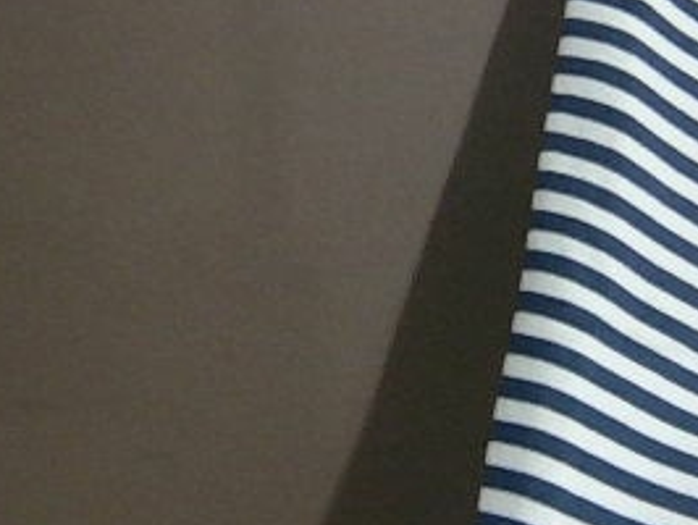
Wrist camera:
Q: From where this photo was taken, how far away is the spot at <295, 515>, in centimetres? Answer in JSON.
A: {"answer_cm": 21.8}
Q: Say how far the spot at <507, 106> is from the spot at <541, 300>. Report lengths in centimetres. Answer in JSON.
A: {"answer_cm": 3.6}
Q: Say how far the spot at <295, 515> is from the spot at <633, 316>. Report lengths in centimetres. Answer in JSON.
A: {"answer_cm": 7.0}
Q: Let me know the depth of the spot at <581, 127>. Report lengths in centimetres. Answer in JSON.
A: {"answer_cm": 22.1}
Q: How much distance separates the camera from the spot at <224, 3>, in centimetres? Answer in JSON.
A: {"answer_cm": 21.4}
